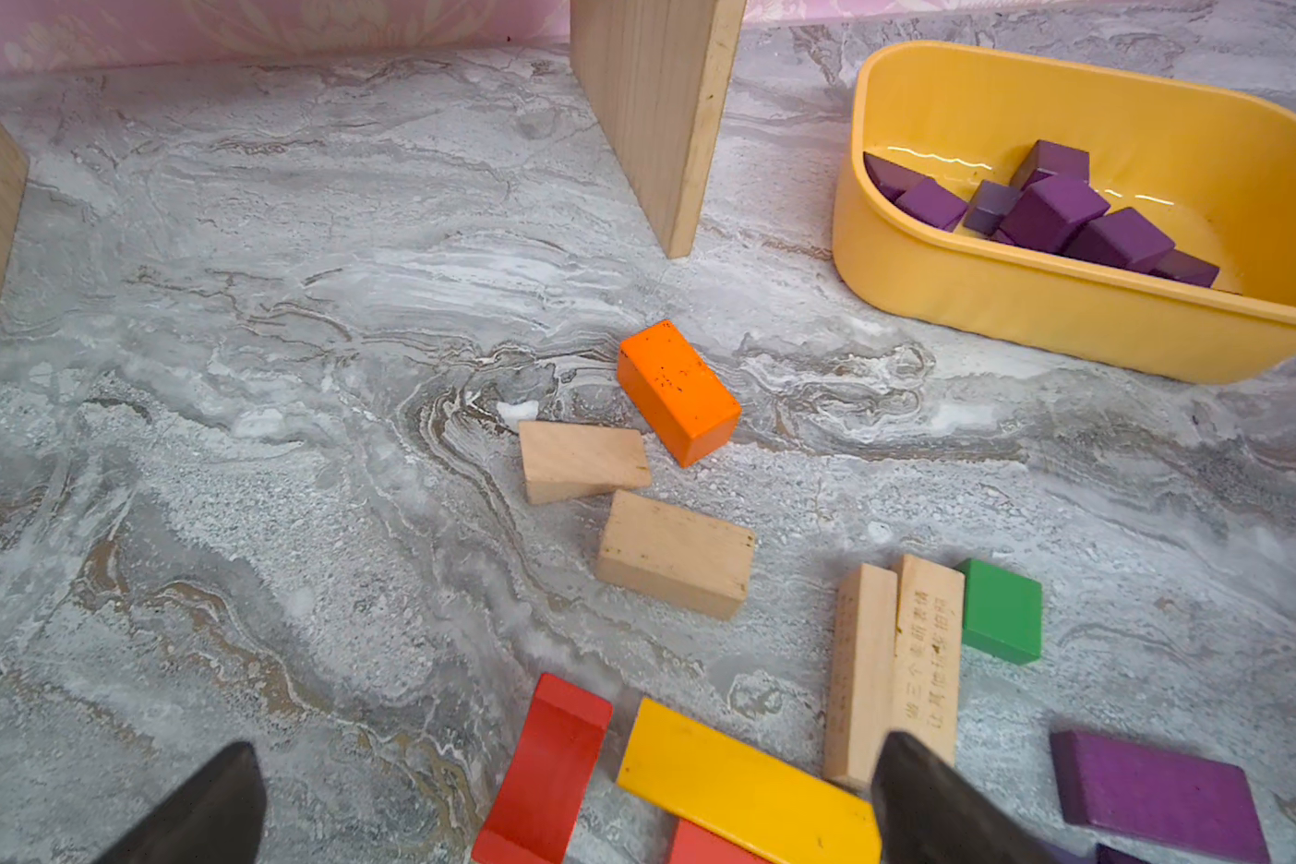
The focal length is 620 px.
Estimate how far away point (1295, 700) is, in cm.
25.1
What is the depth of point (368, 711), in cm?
24.6
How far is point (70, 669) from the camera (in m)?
0.252
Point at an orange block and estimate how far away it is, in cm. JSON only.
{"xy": [666, 378], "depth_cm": 29.1}
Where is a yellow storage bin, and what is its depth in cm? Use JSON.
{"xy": [1233, 171], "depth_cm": 35.8}
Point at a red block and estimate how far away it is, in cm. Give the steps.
Position in the image: (525, 835)
Edges: (507, 770), (582, 800)
Apparent size = sqrt((582 - 507)**2 + (800 - 770)**2) = 81 px
True size ~ 2.8 cm
Distance from the camera = focal length * true size / apparent size = 620 * 2.8 / 81 = 21.4 cm
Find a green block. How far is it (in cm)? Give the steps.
Position in the image: (1005, 601)
Edges: (964, 612), (1042, 612)
Apparent size = 1042 - 964 = 78 px
True size ~ 3.2 cm
Distance from the camera = focal length * true size / apparent size = 620 * 3.2 / 78 = 25.4 cm
